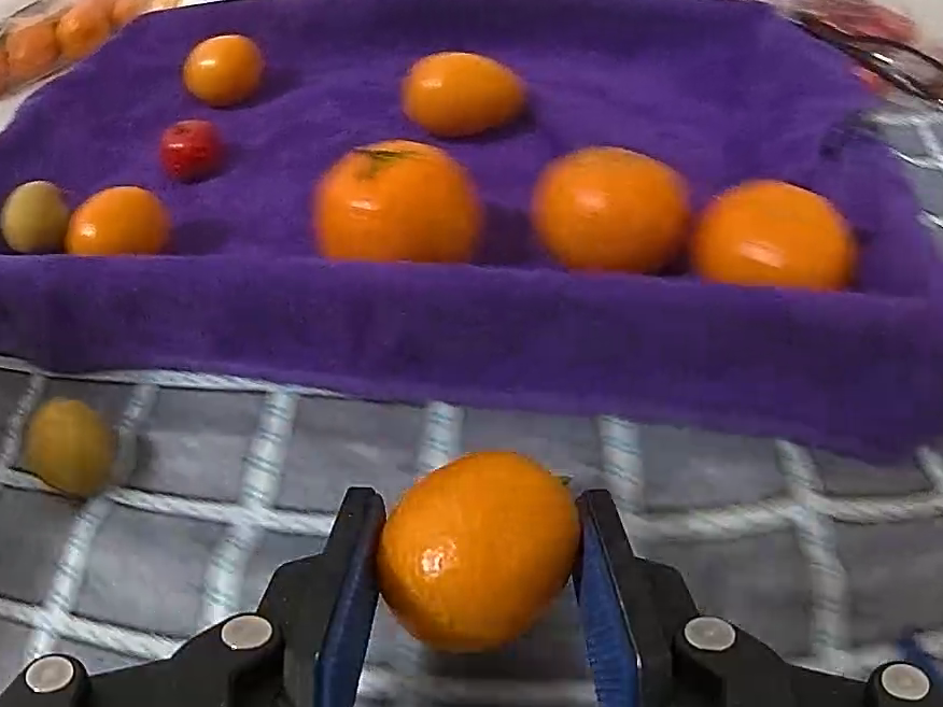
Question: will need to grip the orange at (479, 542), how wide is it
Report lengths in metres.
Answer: 0.029 m

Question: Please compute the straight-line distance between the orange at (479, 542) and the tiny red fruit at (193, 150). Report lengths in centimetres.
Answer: 19.4 cm

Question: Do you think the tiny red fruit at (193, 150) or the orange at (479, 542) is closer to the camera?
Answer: the orange

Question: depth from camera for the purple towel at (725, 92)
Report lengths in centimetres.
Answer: 25.6 cm

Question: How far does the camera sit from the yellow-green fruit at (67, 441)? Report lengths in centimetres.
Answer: 14.0 cm

